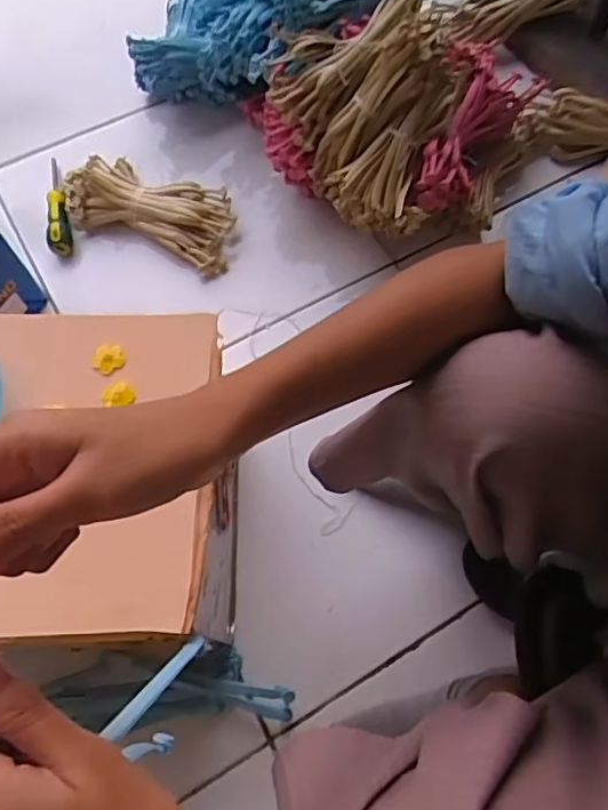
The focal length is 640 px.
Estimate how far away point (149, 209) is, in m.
0.800
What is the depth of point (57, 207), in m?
0.816
